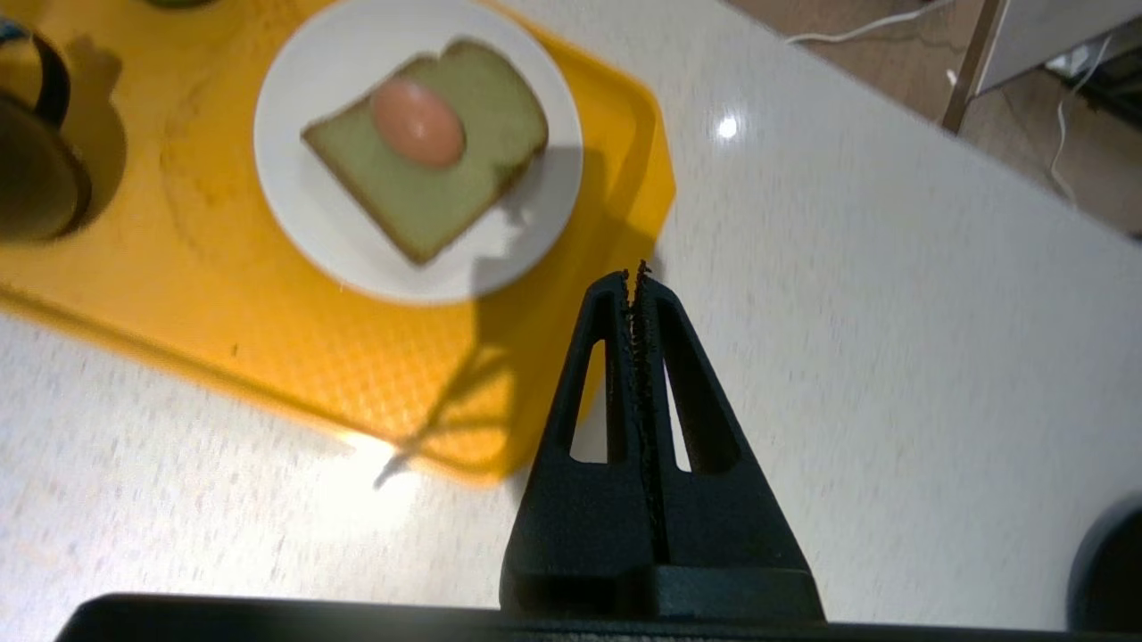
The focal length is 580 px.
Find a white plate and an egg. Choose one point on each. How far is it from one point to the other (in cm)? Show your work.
White plate: at (367, 34), depth ≈ 36.2 cm
Egg: at (414, 117), depth ≈ 33.4 cm
Offset in the image plane ≈ 7.3 cm
Depth offset = 36.2 − 33.4 = 2.8 cm
Distance = √(offset in the image plane² + depth offset²) = √(7.3² + 2.8²) = 7.8 cm
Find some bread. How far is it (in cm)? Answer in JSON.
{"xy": [426, 201], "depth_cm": 35.9}
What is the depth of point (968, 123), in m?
1.506
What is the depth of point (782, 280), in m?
0.436
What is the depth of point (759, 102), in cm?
43.6
